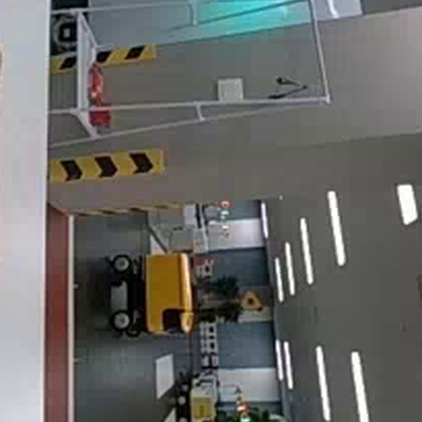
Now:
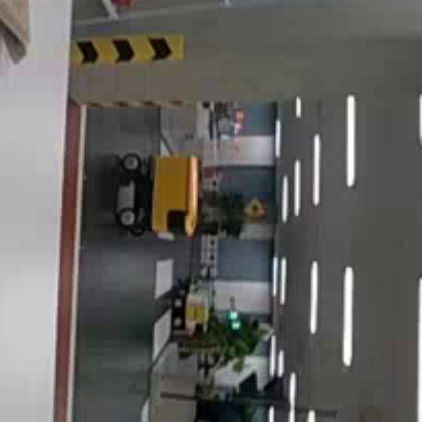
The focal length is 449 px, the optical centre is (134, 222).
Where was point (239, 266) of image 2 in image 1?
[242, 351]
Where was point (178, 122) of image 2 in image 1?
[165, 216]
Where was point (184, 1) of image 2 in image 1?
[160, 119]
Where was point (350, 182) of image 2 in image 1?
[341, 262]
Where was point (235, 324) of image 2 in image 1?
[244, 419]
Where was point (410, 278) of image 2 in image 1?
[420, 363]
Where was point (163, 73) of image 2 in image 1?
[146, 184]
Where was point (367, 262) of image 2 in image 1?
[372, 346]
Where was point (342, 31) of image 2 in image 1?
[313, 138]
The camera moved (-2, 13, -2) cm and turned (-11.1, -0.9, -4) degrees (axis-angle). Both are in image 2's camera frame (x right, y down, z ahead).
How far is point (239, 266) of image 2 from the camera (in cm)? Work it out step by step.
In image 1: (242, 351)
Lens distortion: small
Without the rotation = (242, 351) rotated by (11.1, 0.9, 4) degrees = (239, 268)
Shift in y = 268 - 266 = 2 px, too small to triangulate
Depth ≈ 1531.0 cm
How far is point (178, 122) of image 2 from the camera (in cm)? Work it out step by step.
In image 1: (165, 216)
Lens distortion: small
Without the rotation = (165, 216) rotated by (11.1, 0.9, 4) degrees = (176, 130)
Shift in y = 130 - 122 = 8 px, too small to triangulate
Depth ≈ 725.8 cm
